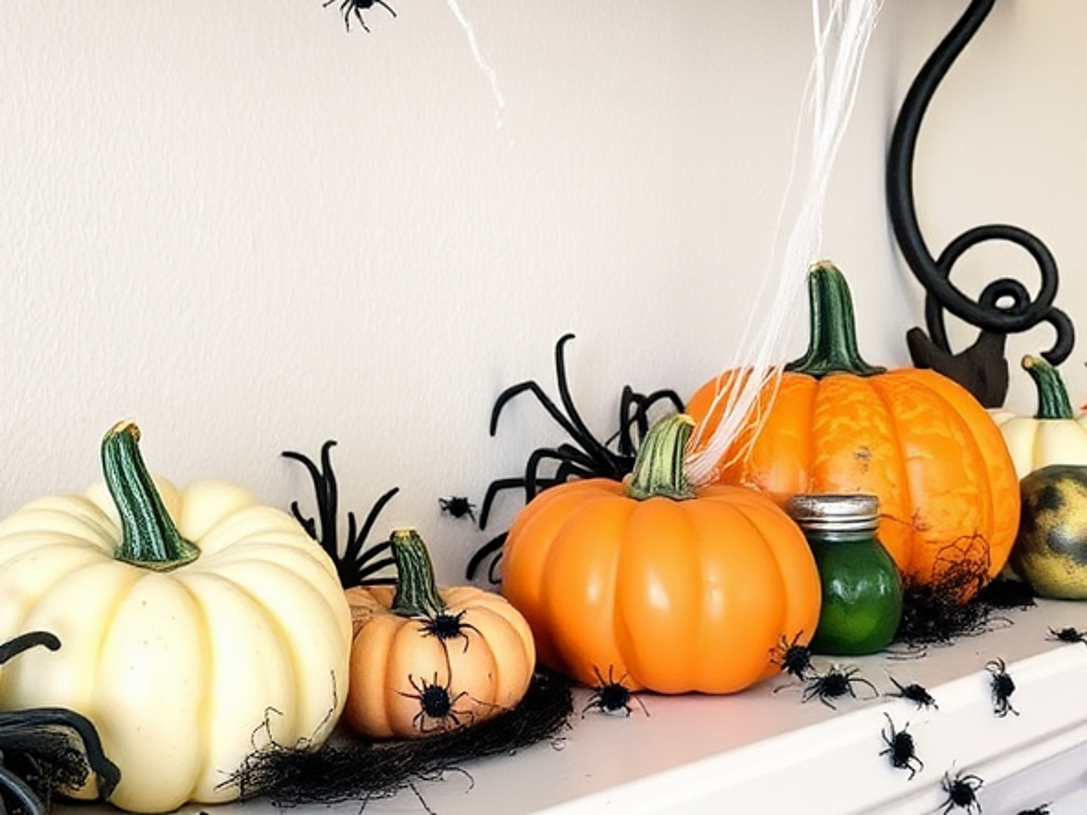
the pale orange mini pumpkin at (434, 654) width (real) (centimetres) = 7
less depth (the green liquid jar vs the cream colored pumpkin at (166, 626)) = cream colored pumpkin
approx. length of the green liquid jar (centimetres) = 7
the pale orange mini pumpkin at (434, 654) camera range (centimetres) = 78
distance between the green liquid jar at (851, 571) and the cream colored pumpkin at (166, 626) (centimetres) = 35
